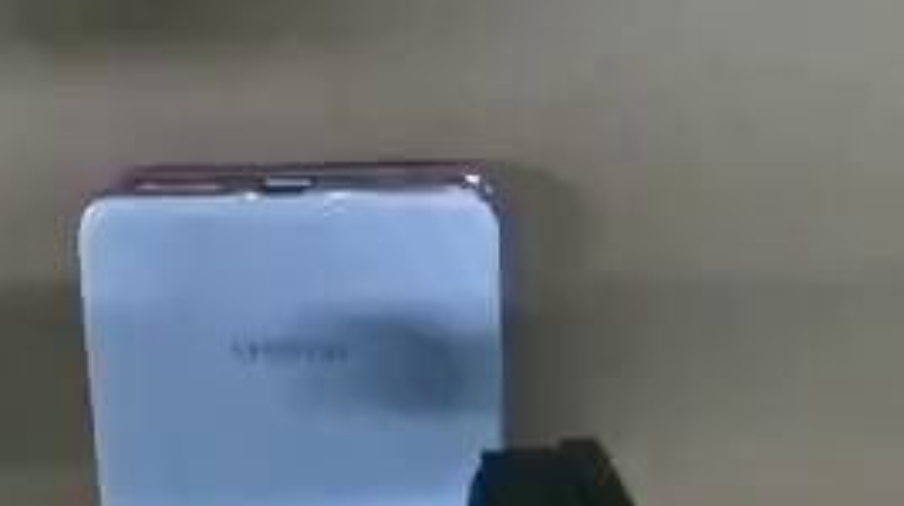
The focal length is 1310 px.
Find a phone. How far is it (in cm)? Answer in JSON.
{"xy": [288, 396], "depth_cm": 23.2}
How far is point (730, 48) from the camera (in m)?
0.234
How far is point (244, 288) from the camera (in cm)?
22.8
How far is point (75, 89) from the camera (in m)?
0.240
